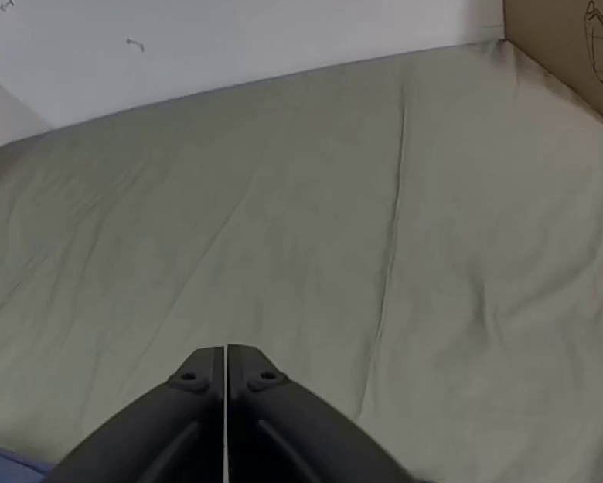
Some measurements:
What's the distance from my viewpoint to the spot at (x=7, y=377)? No need to be exact.
Answer:
roughly 41 cm
If I'm looking through this camera, how far away is the spot at (x=298, y=449)? No need to be exact.
Answer:
roughly 7 cm
What's the camera's distance to the spot at (x=45, y=355)? No need to be exact.
Answer:
roughly 43 cm
Find the distance between the spot at (x=497, y=443) and the camera. No need to be exact.
Answer:
roughly 30 cm
Tell me the distance from the viewpoint to the spot at (x=91, y=272). No need to be exact.
Answer:
roughly 54 cm
